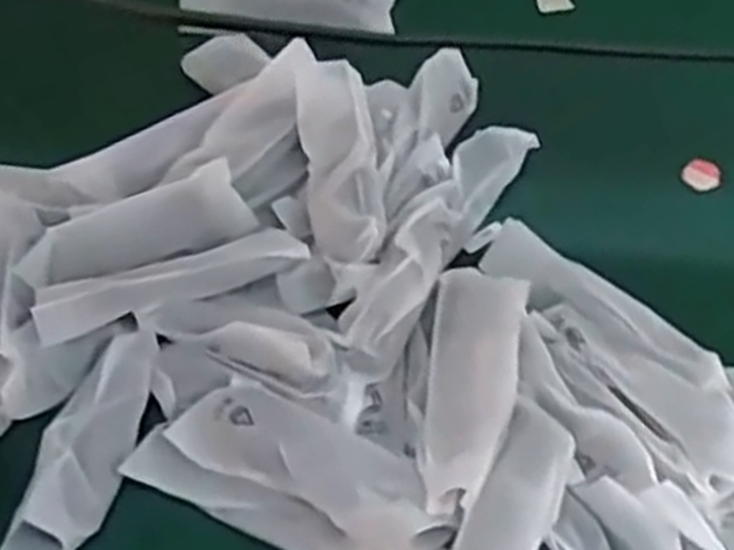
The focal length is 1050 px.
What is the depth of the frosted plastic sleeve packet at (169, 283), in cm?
60.7
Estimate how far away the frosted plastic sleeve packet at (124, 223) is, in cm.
63.3
